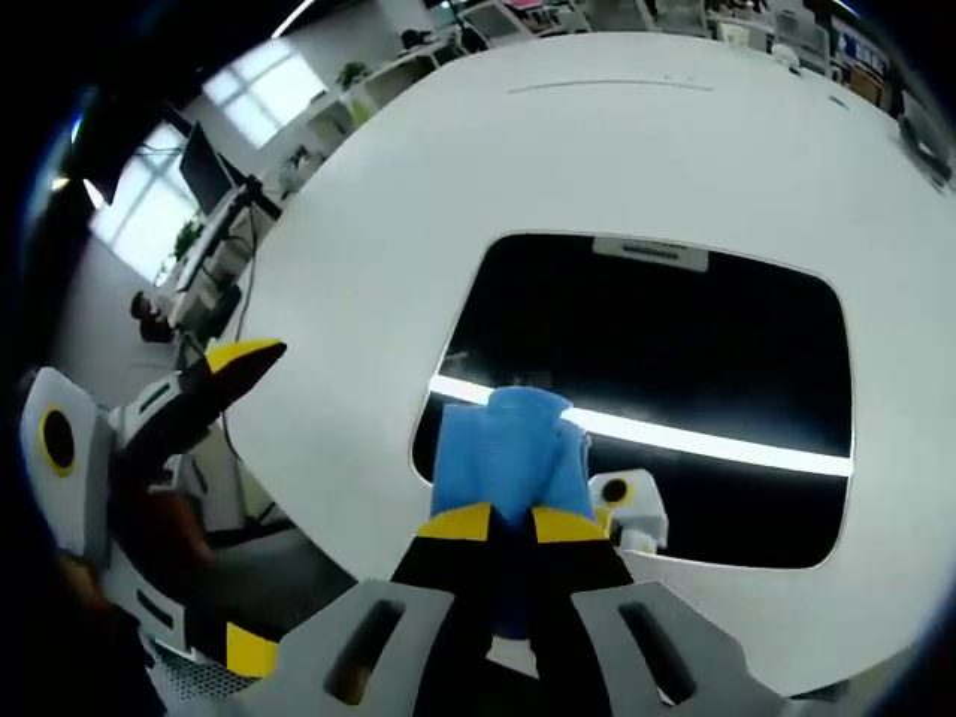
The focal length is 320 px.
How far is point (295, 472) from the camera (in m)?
0.197
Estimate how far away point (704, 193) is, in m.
0.165
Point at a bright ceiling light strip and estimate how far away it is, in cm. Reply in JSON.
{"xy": [675, 439], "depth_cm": 11.9}
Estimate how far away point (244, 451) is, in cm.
23.6
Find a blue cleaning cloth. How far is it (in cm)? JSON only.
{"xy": [510, 454], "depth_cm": 10.9}
